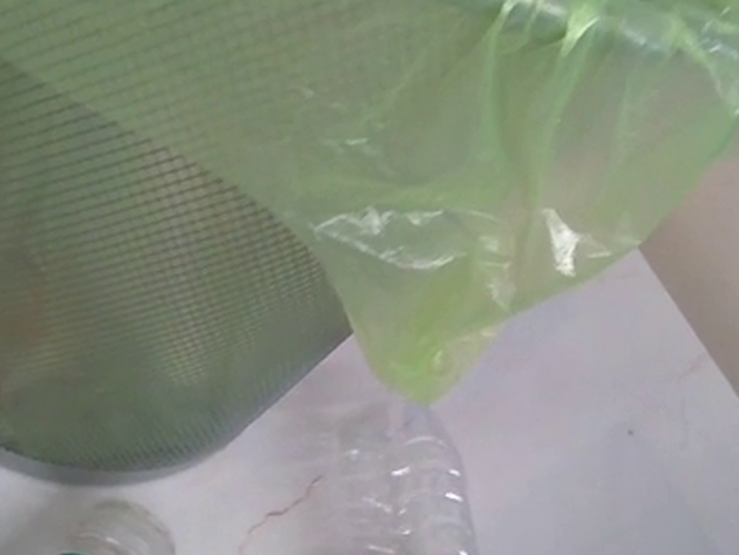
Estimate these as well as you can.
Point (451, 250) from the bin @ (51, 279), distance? 11.7 cm
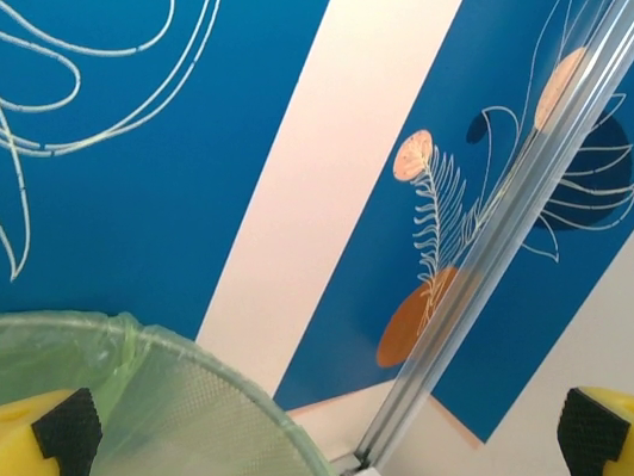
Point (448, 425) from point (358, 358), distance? 20.0 cm
